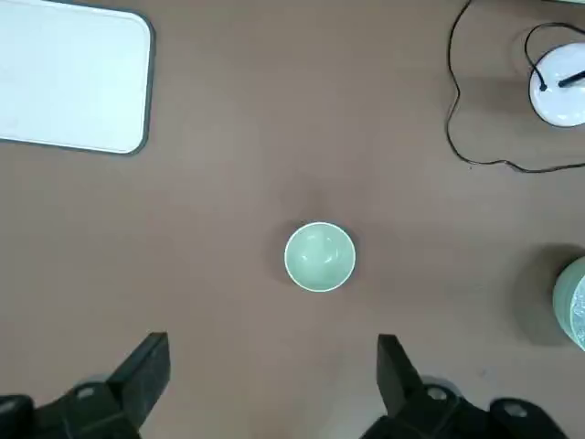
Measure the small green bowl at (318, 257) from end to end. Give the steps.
Actual span ≈ 12.3 cm
Endpoints: (284, 257), (356, 257)
Span in the image = 356 - 284 = 72 px
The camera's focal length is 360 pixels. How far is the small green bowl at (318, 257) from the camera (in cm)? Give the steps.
Depth = focal length * actual span / span in the image = 360 * 12.3 / 72 = 61.5 cm
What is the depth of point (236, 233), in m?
0.65
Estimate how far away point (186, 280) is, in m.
0.66
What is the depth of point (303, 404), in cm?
68.7
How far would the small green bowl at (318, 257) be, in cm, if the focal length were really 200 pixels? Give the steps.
Depth = focal length * actual span / span in the image = 200 * 12.3 / 72 = 34.2 cm
